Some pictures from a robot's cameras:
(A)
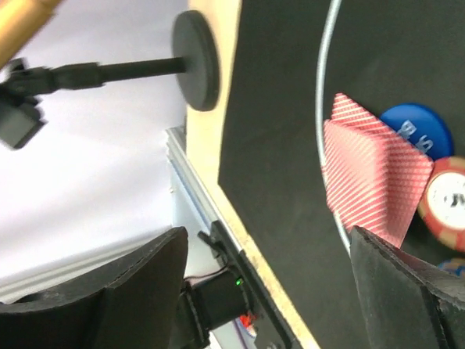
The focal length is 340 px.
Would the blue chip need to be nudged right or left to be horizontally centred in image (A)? left
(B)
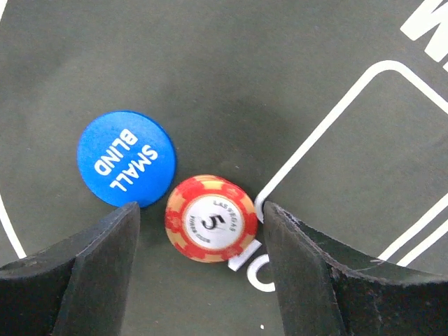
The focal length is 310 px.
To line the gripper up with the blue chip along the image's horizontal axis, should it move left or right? left
